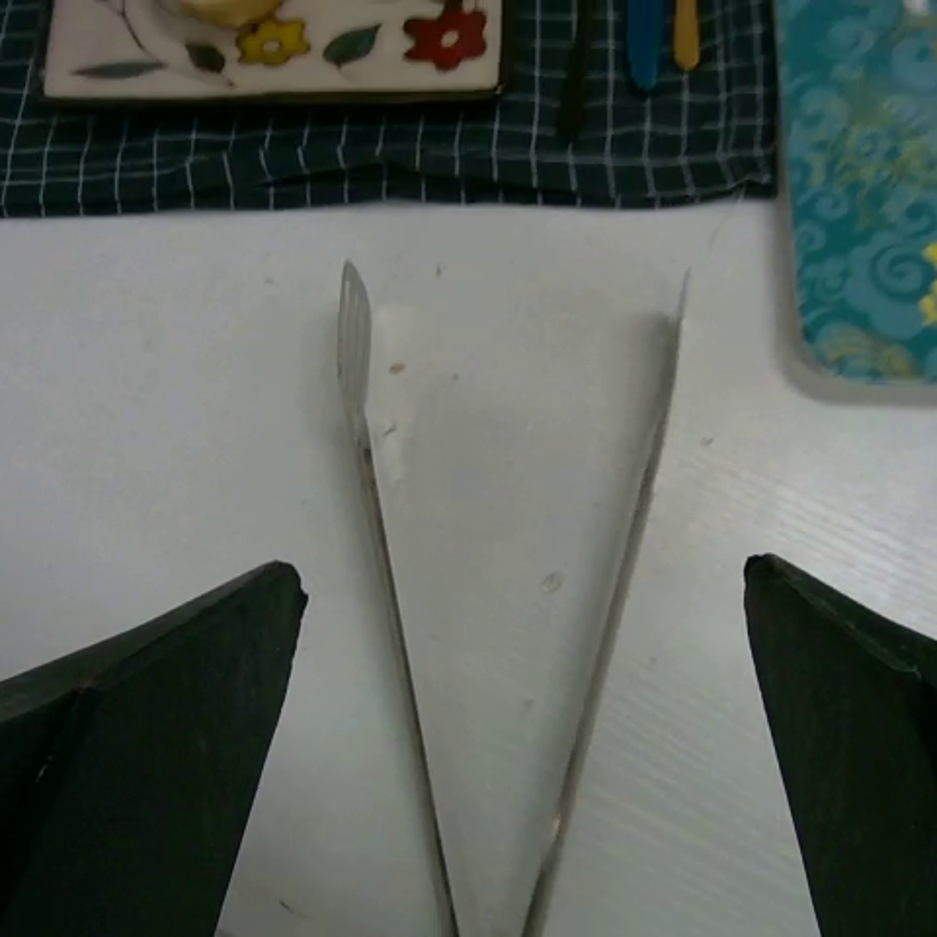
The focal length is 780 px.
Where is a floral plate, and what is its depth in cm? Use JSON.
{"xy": [112, 49], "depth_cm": 34.3}
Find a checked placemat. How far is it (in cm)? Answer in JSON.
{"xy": [8, 157], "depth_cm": 34.1}
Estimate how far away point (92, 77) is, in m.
0.335
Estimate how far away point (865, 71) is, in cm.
34.6
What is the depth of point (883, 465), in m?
0.303
